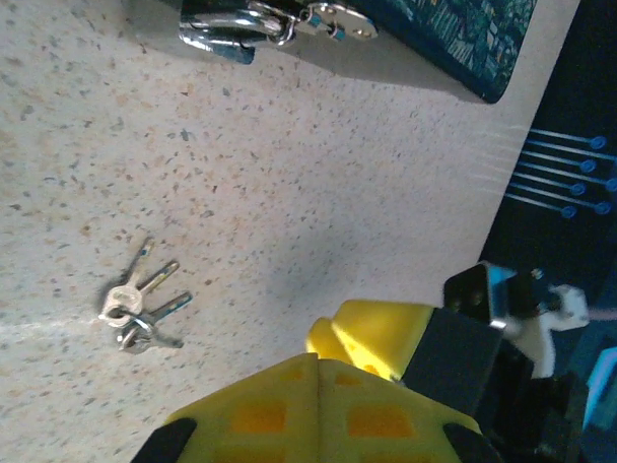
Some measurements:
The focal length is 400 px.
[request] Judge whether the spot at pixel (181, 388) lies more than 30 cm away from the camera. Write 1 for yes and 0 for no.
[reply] 0
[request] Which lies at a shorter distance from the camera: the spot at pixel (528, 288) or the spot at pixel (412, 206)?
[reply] the spot at pixel (528, 288)
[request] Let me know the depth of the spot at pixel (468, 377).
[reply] 14.9 cm
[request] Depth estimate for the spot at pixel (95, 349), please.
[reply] 16.2 cm
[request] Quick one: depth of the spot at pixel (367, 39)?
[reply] 10.3 cm
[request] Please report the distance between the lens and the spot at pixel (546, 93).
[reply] 63.5 cm
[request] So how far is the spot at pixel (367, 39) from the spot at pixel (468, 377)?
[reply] 12.5 cm
